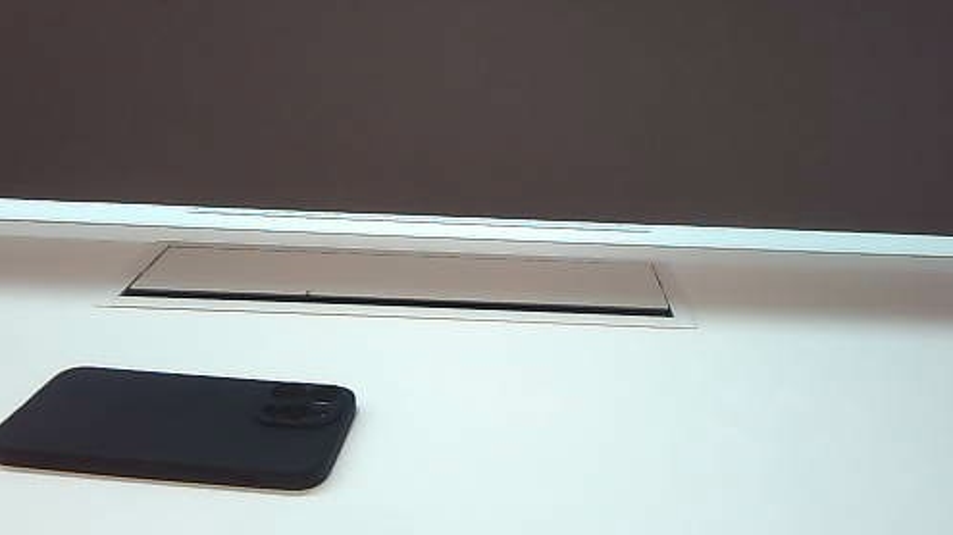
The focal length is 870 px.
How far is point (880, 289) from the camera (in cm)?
66.1
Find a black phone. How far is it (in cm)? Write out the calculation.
Location: (99, 420)
Endpoints: (12, 414), (342, 440)
Size in the image = √((342 - 12)² + (440 - 414)²) = 331 px
True size ≈ 16.5 cm
Distance = focal length × true size / size in the image = 870 × 16.5 / 331 = 43.4 cm
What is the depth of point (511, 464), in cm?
43.0
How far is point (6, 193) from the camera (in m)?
0.69
